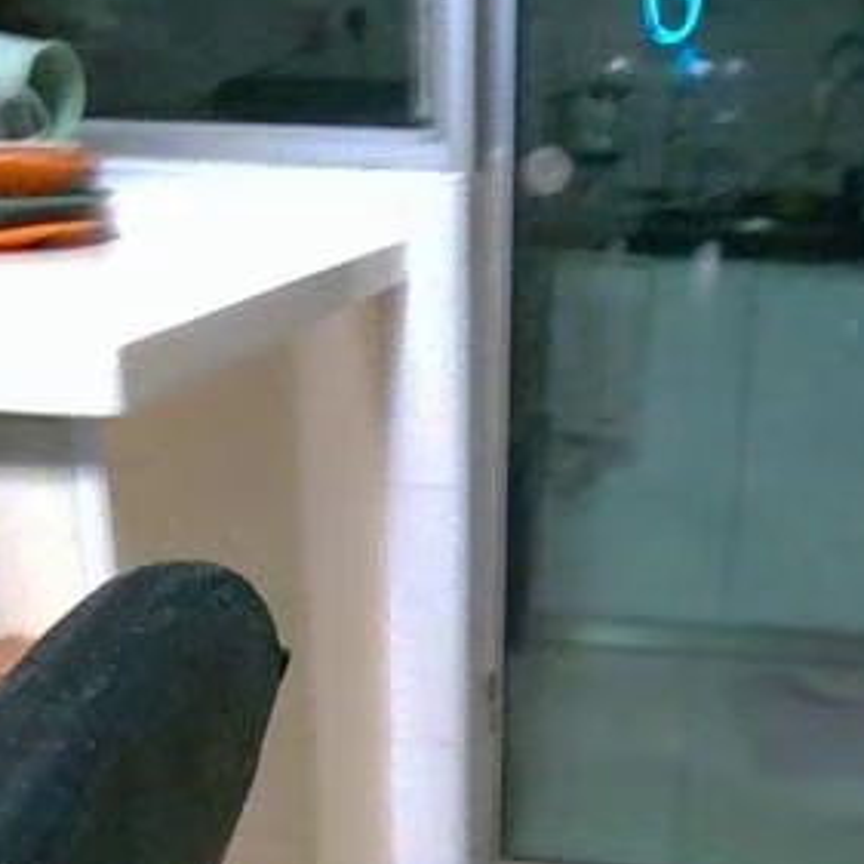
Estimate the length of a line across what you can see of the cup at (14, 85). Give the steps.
True size ~ 6.9 cm
Edges: (9, 120), (23, 38)
Apparent size = sqrt((23 - 9)**2 + (120 - 38)**2) = 83 px
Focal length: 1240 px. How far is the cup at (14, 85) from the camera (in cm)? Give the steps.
Depth = focal length * true size / apparent size = 1240 * 6.9 / 83 = 103.1 cm
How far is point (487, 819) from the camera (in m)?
1.343
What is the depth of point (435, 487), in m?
1.093
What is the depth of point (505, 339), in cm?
113.2
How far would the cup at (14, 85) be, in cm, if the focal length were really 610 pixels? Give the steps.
Depth = focal length * true size / apparent size = 610 * 6.9 / 83 = 50.7 cm
